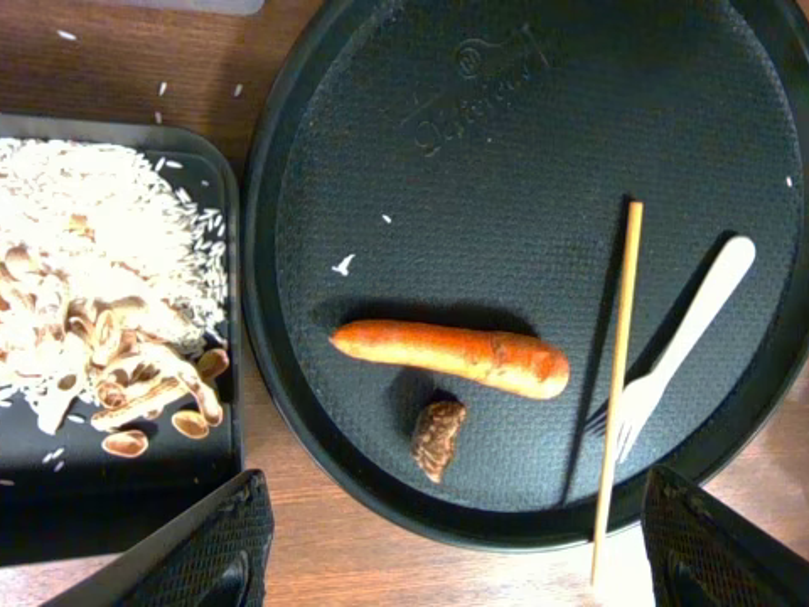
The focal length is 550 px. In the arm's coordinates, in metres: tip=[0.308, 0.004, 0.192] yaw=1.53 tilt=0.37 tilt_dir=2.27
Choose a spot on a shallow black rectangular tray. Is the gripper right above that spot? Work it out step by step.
Shallow black rectangular tray: pixel (80, 511)
Going straight down, the gripper lands at: (354, 290)
Error right in the image ≈ -0.135 m
Error up in the image ≈ -0.102 m
Image right, in the arm's axes = (cos(yaw), sin(yaw)) = (cos(1.53), sin(1.53)) = (0.041, 0.999)
Image up, in the arm's axes = (-sin(yaw), cos(yaw)) = (-0.999, 0.041)
Move = error right × image right + error up × image up = -0.135 × (0.041, 0.999) + (-0.102) × (-0.999, 0.041) = (0.096, -0.139) m
Target = tip + move = (0.308, 0.004) + (0.096, -0.139) = (0.404, -0.135) m
Length of the move = √(0.096² + (-0.139)²) = 0.169 m
Lined up (within 0.02 m)? 0.169 ≥ 0.02, so no
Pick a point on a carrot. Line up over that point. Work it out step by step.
Carrot: pixel (514, 363)
Going straight down, the gripper lands at: (354, 290)
Error right in the image ≈ 0.080 m
Error up in the image ≈ -0.037 m
Image right, in the arm's axes = (cos(yaw), sin(yaw)) = (cos(1.53), sin(1.53)) = (0.041, 0.999)
Image up, in the arm's axes = (-sin(yaw), cos(yaw)) = (-0.999, 0.041)
Move = error right × image right + error up × image up = 0.080 × (0.041, 0.999) + (-0.037) × (-0.999, 0.041) = (0.040, 0.078) m
Target = tip + move = (0.308, 0.004) + (0.040, 0.078) = (0.348, 0.082) m
Length of the move = √(0.040² + 0.078²) = 0.088 m
Lined up before the move (within 0.02 m)? 0.088 ≥ 0.02, so no
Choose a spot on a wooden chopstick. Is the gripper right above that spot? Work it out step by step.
Wooden chopstick: pixel (634, 204)
Going straight down, the gripper lands at: (354, 290)
Error right in the image ≈ 0.160 m
Error up in the image ≈ 0.045 m
Image right, in the arm's axes = (cos(yaw), sin(yaw)) = (cos(1.53), sin(1.53)) = (0.041, 0.999)
Image up, in the arm's axes = (-sin(yaw), cos(yaw)) = (-0.999, 0.041)
Move = error right × image right + error up × image up = 0.160 × (0.041, 0.999) + 0.045 × (-0.999, 0.041) = (-0.038, 0.162) m
Target = tip + move = (0.308, 0.004) + (-0.038, 0.162) = (0.270, 0.166) m
Length of the move = √((-0.038)² + 0.162²) = 0.166 m
Lined up (within 0.02 m)? 0.166 ≥ 0.02, so no
